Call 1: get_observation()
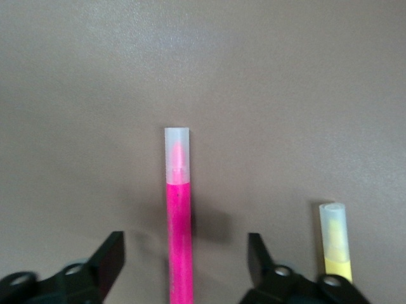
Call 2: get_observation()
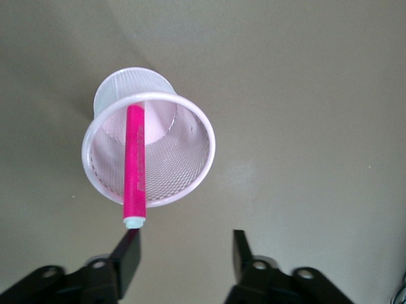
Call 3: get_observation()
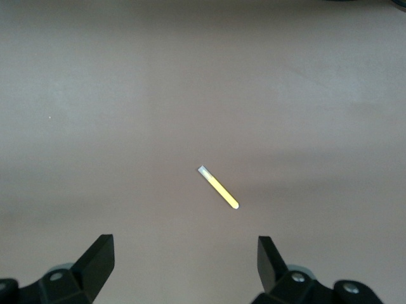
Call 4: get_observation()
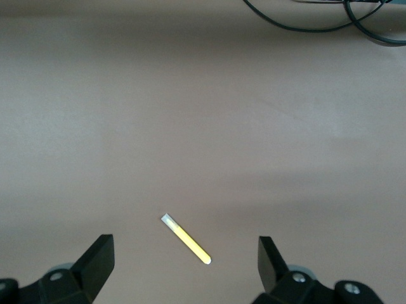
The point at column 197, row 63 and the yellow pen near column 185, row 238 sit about 34.4 centimetres from each other.
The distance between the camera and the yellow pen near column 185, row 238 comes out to 48.2 centimetres.
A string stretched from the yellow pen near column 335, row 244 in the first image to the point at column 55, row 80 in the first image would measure 21.1 centimetres.
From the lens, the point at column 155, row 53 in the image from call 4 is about 47.1 centimetres away.
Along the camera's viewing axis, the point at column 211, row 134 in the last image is 48.8 centimetres out.
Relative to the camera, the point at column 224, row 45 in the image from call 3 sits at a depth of 53.5 centimetres.
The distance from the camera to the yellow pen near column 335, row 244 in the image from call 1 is 15.7 centimetres.
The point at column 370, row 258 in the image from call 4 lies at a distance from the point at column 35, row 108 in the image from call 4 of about 75.2 centimetres.
